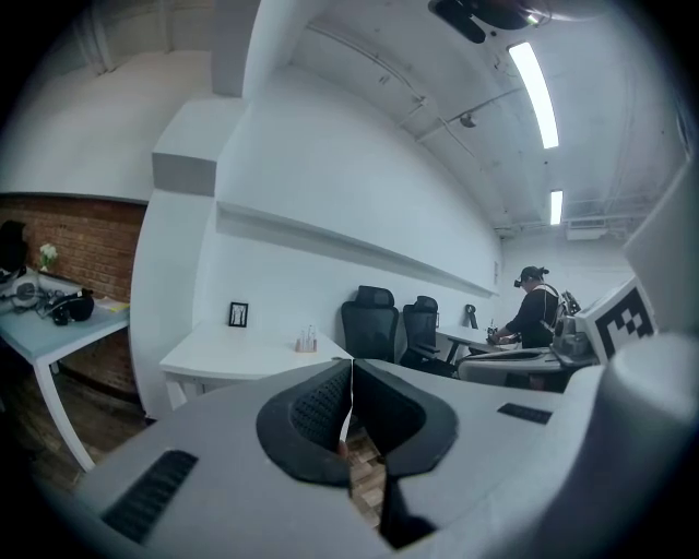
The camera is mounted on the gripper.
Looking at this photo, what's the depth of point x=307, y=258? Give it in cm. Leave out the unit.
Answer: 117.6
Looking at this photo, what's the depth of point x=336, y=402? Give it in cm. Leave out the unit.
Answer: 8.3
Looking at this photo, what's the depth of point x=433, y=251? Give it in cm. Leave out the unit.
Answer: 172.5
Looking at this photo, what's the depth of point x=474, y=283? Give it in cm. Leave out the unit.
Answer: 241.7
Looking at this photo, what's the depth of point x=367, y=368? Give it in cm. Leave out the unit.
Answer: 9.7
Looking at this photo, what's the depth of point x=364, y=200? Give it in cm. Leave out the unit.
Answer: 124.5
